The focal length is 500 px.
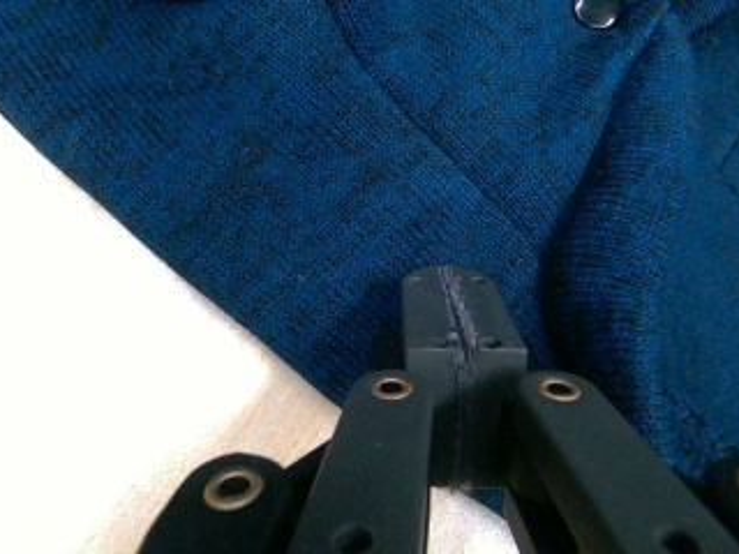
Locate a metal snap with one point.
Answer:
[599, 10]

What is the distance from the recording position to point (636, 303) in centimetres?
9.7

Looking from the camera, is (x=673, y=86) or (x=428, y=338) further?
(x=673, y=86)

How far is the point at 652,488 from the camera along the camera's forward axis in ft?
0.166

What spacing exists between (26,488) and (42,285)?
0.041 meters

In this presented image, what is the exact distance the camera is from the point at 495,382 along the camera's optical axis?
0.249ft

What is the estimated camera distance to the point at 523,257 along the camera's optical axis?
103mm

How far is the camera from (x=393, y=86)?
12.8 centimetres

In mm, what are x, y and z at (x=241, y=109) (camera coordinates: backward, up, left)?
(-124, 41, 31)

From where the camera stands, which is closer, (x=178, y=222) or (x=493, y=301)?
(x=493, y=301)

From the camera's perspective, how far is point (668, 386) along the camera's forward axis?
0.324ft

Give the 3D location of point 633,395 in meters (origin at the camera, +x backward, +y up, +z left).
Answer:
(-0.094, -0.023, -0.051)

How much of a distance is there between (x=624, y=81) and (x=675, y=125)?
24 millimetres

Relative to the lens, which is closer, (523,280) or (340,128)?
(523,280)

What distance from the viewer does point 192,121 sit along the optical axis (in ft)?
0.403

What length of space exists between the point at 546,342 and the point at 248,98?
0.091 metres

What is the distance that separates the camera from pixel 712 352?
0.106m

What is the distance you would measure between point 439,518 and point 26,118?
0.405 feet
